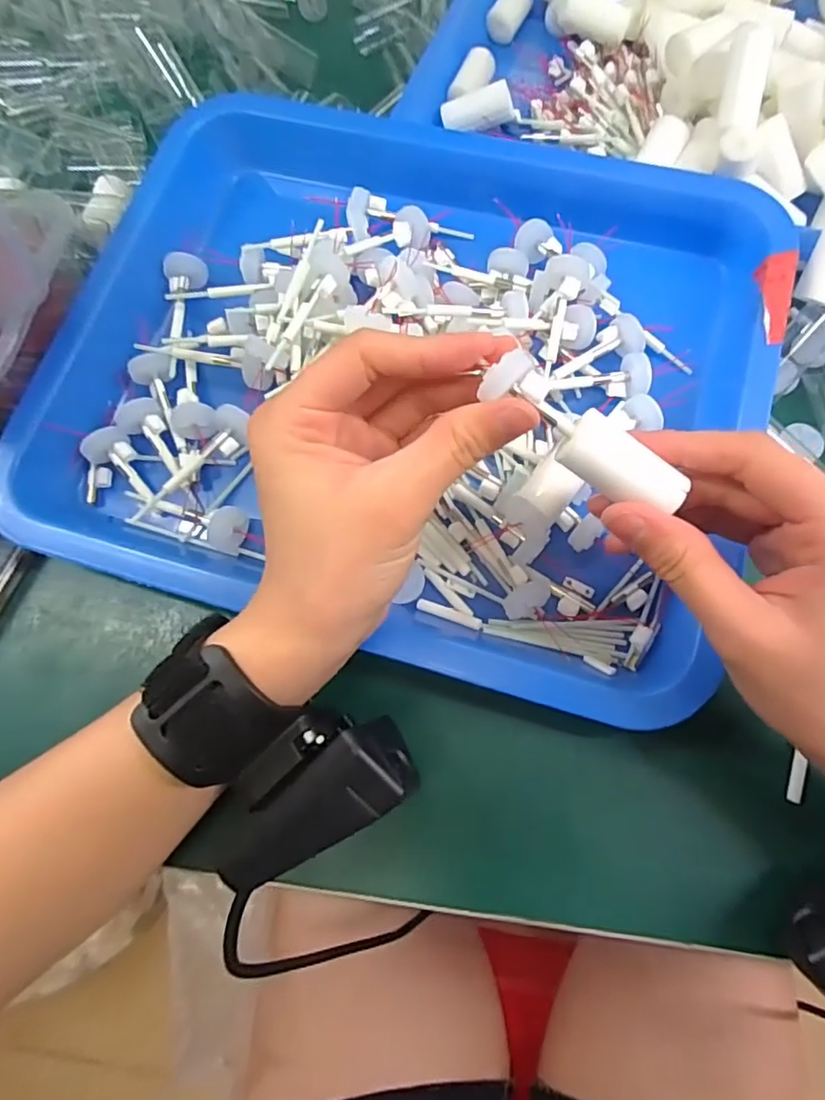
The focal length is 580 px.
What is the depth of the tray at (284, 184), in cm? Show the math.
Edge pixels: (74, 305), (762, 427)
Physical size ≈ 34.5 cm
Size in the image = √((762 − 74)² + (427 − 305)²) = 699 px
Distance from the camera = focal length × physical size ÷ size in the image = 580 × 34.5 ÷ 699 = 28.6 cm
